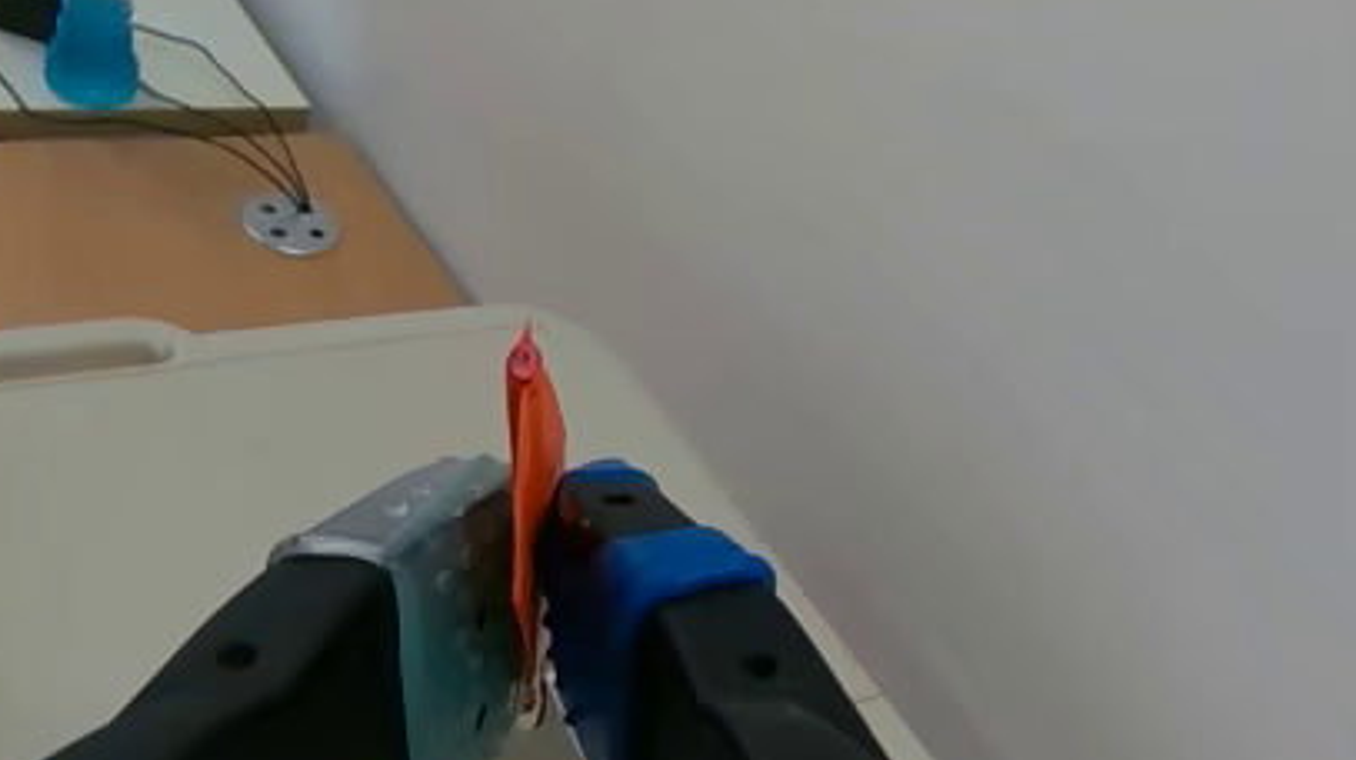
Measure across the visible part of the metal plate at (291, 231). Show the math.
Actual span ~ 7.5 cm
Opposite edges: (241, 210), (336, 242)
Apparent span = sqrt((336 - 241)**2 + (242 - 210)**2) = 100 px
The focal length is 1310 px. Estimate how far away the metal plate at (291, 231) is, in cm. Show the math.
Distance from the camera = focal length * actual span / apparent span = 1310 * 7.5 / 100 = 98.2 cm
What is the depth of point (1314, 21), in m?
0.508
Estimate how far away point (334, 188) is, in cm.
106.2
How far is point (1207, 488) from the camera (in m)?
0.582
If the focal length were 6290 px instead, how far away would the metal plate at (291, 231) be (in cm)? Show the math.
Distance from the camera = focal length * actual span / apparent span = 6290 * 7.5 / 100 = 471.8 cm
